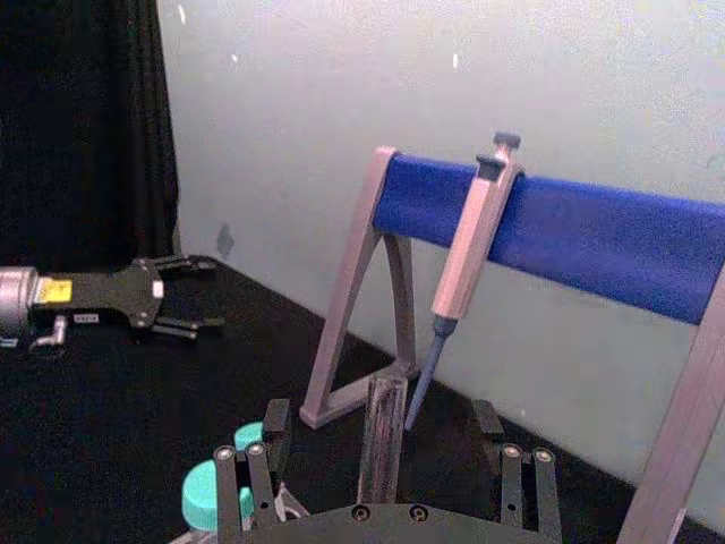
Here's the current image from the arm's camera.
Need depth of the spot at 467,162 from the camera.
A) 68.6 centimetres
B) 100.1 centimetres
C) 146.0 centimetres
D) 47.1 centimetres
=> D
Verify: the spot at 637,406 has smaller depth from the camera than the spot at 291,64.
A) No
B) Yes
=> B
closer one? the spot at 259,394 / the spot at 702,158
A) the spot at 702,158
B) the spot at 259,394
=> A
